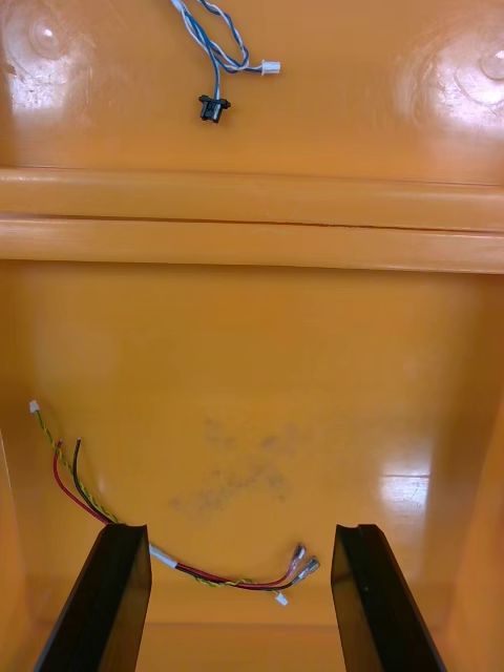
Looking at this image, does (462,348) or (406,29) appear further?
(462,348)

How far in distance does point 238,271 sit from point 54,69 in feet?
0.413

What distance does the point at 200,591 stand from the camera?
28.7cm

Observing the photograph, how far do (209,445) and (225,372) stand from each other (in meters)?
0.049

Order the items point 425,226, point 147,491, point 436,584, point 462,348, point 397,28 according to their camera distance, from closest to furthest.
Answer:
point 425,226 → point 397,28 → point 462,348 → point 147,491 → point 436,584

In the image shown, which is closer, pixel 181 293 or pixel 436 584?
pixel 181 293

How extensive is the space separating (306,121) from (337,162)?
24 mm

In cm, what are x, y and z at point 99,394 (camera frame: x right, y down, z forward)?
(-8.3, 3.4, 23.9)

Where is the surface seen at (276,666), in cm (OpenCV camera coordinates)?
(2.3, 22.4, 27.8)

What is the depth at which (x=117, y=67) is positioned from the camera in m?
0.187

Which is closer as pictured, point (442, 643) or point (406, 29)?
point (406, 29)

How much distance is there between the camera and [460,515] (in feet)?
0.888

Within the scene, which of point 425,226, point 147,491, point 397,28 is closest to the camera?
point 425,226

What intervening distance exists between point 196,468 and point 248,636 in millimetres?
142

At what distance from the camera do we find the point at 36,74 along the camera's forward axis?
0.188m

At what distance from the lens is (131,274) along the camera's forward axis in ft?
0.713

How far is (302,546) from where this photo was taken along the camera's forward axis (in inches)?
10.84

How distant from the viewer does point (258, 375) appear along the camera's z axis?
0.775 feet

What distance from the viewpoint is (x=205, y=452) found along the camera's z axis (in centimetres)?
25.2

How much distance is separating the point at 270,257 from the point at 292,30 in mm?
113

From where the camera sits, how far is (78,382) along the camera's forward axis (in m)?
0.236

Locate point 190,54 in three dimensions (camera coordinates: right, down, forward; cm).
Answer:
(-2.4, -12.8, 18.6)

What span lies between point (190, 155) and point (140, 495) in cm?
20.1
